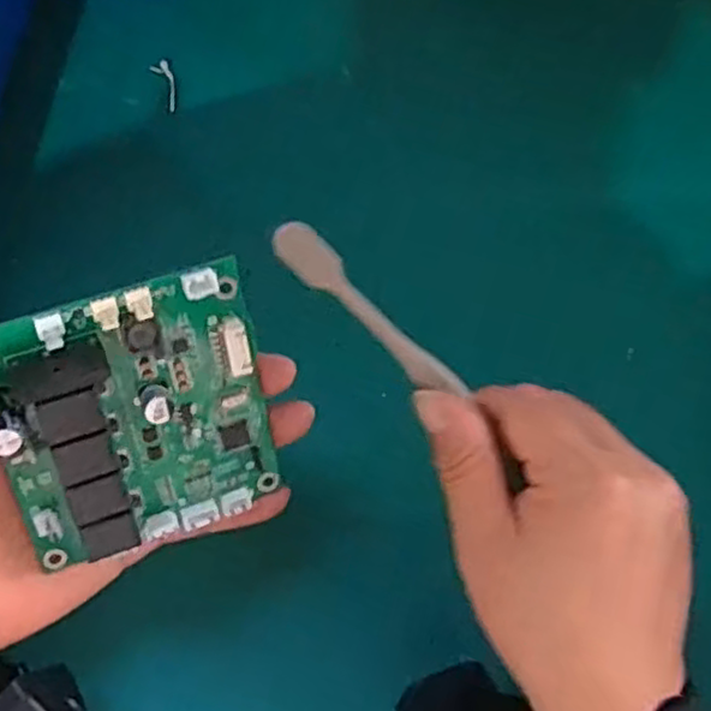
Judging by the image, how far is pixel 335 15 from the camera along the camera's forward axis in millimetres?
431

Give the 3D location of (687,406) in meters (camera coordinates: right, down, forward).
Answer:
(0.157, 0.022, 0.418)

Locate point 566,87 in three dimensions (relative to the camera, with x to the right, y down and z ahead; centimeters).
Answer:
(11.1, -14.9, 44.4)

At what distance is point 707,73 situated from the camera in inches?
17.85

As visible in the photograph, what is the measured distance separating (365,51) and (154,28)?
4.55 inches

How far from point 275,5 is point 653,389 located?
28.3 cm

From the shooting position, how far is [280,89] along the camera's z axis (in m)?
0.413

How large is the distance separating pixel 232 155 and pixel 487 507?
22.5 cm

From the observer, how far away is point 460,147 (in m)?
0.429

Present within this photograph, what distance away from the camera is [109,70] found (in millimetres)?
392

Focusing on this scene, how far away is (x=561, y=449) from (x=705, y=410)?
0.587 ft

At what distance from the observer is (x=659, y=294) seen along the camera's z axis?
42.7 centimetres

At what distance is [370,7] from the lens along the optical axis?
17.13 inches

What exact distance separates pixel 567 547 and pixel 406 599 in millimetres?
104

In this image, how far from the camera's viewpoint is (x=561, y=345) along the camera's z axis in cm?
42.4

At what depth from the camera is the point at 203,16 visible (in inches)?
16.20

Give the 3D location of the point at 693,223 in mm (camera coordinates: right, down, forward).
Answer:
(170, -70, 434)
